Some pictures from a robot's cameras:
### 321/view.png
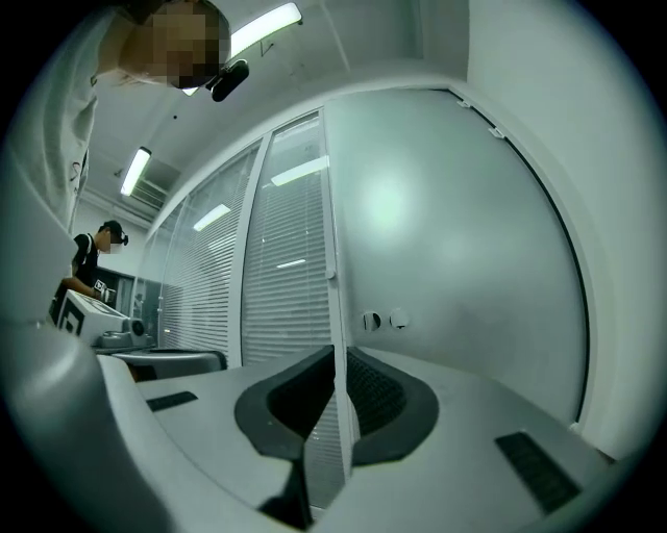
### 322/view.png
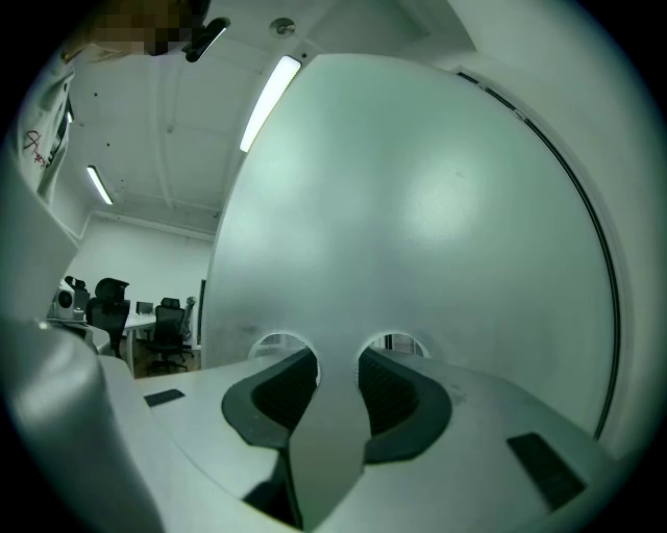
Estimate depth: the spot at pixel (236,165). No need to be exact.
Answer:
approx. 222 cm
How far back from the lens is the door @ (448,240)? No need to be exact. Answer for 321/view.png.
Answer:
approx. 34 cm
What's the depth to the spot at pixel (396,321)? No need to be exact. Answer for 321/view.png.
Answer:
approx. 33 cm
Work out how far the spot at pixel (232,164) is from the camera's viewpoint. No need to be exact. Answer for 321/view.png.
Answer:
approx. 99 cm
